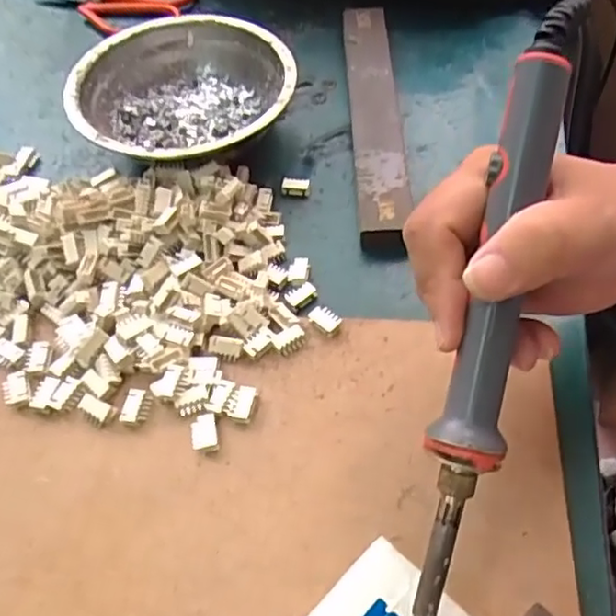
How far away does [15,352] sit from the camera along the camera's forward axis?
0.327 metres

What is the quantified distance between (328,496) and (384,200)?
16.2cm

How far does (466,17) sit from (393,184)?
188 mm

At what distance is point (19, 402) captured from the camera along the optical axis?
12.39 inches

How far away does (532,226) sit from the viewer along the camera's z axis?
185 mm

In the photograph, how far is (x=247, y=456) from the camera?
0.291 meters

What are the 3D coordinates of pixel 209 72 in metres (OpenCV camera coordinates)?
(-0.062, -0.154, 0.422)

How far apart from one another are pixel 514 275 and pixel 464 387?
42 mm

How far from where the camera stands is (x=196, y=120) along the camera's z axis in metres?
0.399

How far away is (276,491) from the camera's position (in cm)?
28.1

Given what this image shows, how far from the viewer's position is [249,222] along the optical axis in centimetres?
35.3

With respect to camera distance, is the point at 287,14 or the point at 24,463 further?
the point at 287,14

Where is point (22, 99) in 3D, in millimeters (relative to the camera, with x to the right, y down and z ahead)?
(-183, -137, 442)

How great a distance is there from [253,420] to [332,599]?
8.9 cm

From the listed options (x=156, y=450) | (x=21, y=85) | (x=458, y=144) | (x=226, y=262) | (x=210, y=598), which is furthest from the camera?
(x=21, y=85)

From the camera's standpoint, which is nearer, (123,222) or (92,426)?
(92,426)

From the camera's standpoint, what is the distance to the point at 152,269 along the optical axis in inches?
13.24

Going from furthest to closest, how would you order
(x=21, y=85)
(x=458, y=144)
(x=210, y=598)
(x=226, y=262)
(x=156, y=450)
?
(x=21, y=85) > (x=458, y=144) > (x=226, y=262) > (x=156, y=450) > (x=210, y=598)

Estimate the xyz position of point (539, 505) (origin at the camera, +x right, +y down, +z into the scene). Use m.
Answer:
(0.099, 0.084, 0.263)

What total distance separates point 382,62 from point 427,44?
0.058m

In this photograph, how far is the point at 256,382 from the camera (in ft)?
1.021

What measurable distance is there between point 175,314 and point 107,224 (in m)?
0.067
